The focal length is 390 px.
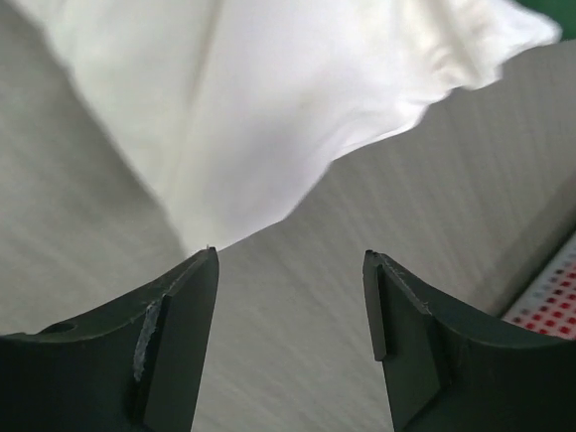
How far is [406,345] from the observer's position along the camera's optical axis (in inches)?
3.88

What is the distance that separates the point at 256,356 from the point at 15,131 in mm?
188

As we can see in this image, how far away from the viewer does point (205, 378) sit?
0.824 feet

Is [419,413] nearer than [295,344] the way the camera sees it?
Yes

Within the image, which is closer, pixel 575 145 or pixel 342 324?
pixel 342 324

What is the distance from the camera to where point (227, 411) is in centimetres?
26.9

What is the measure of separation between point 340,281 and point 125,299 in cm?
19.6

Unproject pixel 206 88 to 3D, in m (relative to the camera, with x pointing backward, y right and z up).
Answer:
(-0.163, -0.034, 0.053)

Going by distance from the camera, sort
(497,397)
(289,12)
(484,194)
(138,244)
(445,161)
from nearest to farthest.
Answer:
(497,397), (289,12), (138,244), (445,161), (484,194)

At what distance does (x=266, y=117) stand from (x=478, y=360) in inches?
5.39

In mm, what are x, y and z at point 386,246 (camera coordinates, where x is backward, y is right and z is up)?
(-283, 72, -23)

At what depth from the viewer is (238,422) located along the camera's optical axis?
0.906ft

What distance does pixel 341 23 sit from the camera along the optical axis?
165 millimetres

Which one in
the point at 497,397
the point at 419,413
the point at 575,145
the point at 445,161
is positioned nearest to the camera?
the point at 497,397

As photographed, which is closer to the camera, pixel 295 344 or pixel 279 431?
pixel 295 344

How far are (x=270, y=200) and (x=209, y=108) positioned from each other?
0.051m

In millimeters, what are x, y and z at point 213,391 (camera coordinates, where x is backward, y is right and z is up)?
(-258, -49, -116)

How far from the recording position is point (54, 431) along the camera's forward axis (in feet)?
0.189

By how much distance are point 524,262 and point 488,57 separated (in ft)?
0.761

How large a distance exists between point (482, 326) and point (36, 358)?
0.246 ft

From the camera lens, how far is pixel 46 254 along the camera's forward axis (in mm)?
187

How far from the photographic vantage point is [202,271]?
126mm

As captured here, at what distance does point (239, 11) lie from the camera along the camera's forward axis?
0.504 feet
